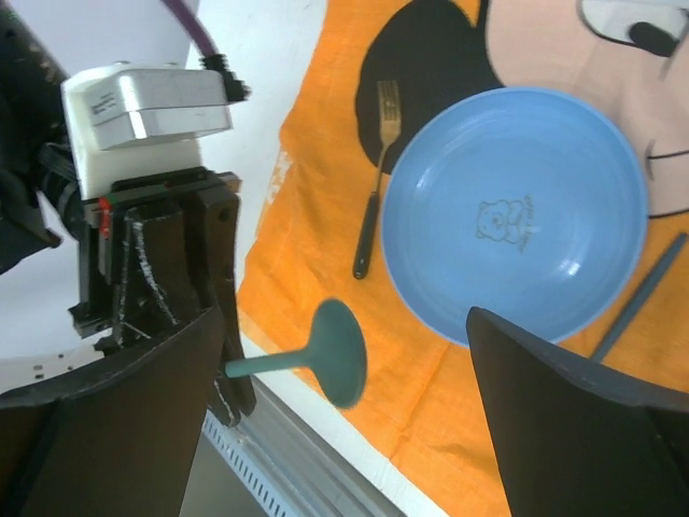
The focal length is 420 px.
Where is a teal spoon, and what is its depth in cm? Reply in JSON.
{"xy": [334, 354], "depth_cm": 16.5}
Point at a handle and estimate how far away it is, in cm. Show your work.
Position in the image: (362, 259)
Endpoints: (359, 278), (374, 192)
Span in pixels = √((374 − 359)² + (278 − 192)²) = 87 px
True span ≈ 8.6 cm
Distance = focal length × true span ÷ span in pixels = 420 × 8.6 ÷ 87 = 41.5 cm
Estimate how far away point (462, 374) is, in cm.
35.3
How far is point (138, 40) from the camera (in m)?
0.66
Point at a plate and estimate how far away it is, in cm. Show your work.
Position in the image: (515, 207)
Endpoints: (383, 220), (647, 211)
Span in pixels = √((647 − 383)² + (220 − 211)²) = 264 px
True span ≈ 19.5 cm
Distance = focal length × true span ÷ span in pixels = 420 × 19.5 ÷ 264 = 31.0 cm
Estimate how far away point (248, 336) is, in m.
0.55
